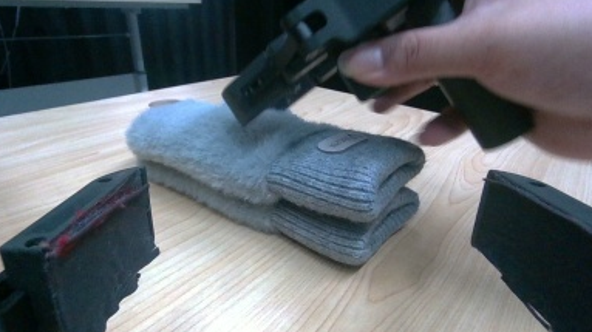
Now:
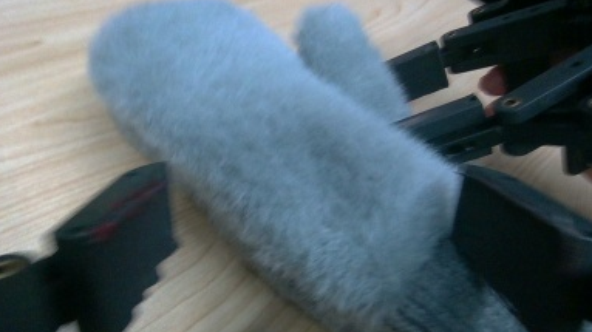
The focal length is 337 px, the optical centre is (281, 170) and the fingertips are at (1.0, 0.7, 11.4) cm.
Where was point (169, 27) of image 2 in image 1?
[161, 111]
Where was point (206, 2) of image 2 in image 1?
[181, 102]
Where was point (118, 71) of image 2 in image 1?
[139, 133]
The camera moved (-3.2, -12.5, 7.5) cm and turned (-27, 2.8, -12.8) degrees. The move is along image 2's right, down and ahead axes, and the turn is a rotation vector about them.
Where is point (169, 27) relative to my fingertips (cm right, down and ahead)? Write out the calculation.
Same point in image 1: (161, 111)
Lens distortion: small
With the camera's turn undone = (161, 111) rotated by (27, -2.8, 12.8) degrees = (150, -124)
Parallax in y = -124 - 27 = -151 px
Pixels from centre = -124 - 170 = -294 px
Depth = (focal length * move down - pixels from centre * move ahead) / parallax = (337 * (-12.5) - (-294) * 7.5) / (-151) = (-4212.5 - (-2205)) / (-151) = -2007.5 / (-151) = 13.3 cm
Right of the camera = (x - centre x) * depth / focal length = (169 - 281) * 13.3 / 337 = -4.4 cm
Down from the camera = (y - centre y) * depth / focal length = (27 - 170) * 13.3 / 337 = -5.6 cm
From the fingertips = (right, down, depth) - fingertips = (-4.4, -5.6, 13.3) - (1.0, 0.7, 11.4) = (-5.4, -6.3, 1.9) cm
Is that point where the fingertips would close? no
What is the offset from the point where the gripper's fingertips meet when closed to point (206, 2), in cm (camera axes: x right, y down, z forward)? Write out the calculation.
Same point in image 1: (181, 102)
Lens distortion: small
With the camera's turn undone = (181, 102) rotated by (27, -2.8, 12.8) degrees = (177, -132)
Parallax in y = -132 - 2 = -134 px
Pixels from centre = -132 - 170 = -302 px
Depth = (focal length * move down - pixels from centre * move ahead) / parallax = (337 * (-12.5) - (-302) * 7.5) / (-134) = (-4212.5 - (-2265)) / (-134) = -1947.5 / (-134) = 14.5 cm
Right of the camera = (x - centre x) * depth / focal length = (206 - 281) * 14.5 / 337 = -3.2 cm
Down from the camera = (y - centre y) * depth / focal length = (2 - 170) * 14.5 / 337 = -7.2 cm
From the fingertips = (right, down, depth) - fingertips = (-3.2, -7.2, 14.5) - (1.0, 0.7, 11.4) = (-4.2, -7.9, 3.1) cm
Is that point where the fingertips would close? no
